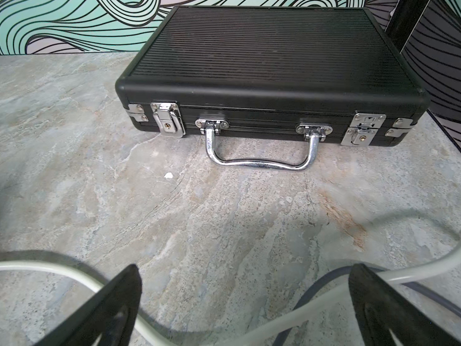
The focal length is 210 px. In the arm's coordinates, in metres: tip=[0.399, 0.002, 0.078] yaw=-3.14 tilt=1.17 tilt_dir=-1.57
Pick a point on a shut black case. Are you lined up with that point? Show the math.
Shut black case: at (269, 79)
Spot straight below the gripper: (239, 304)
Gap right in the picture ≈ 0.027 m
Gap up in the picture ≈ 0.170 m
Picture right, in the arm's axes = (cos(yaw), sin(yaw)) = (cos(-3.14), sin(-3.14)) = (-1.000, -0.002)
Picture up, in the arm's axes = (-sin(yaw), cos(yaw)) = (0.002, -1.000)
Move = gap right × picture right + gap up × picture up = 0.027 × (-1.000, -0.002) + 0.170 × (0.002, -1.000) = (-0.027, -0.170) m
New position = tip + move = (0.399, 0.002) + (-0.027, -0.170) = (0.372, -0.168) m
Length of the move = √((-0.027)² + (-0.170)²) = 0.172 m
Lined up (within 0.02 m)? 0.172 ≥ 0.02, so no
